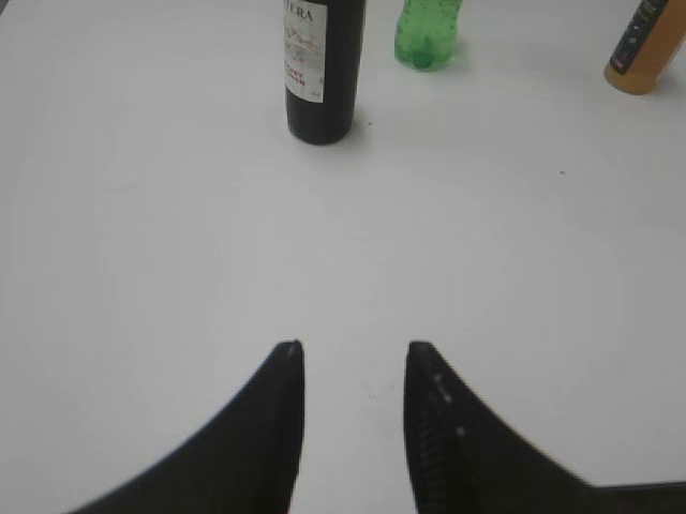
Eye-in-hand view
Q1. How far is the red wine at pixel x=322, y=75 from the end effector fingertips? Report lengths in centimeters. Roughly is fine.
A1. 32 cm

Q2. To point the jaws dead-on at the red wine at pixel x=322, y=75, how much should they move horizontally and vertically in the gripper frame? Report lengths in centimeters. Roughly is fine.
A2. left 2 cm and up 5 cm

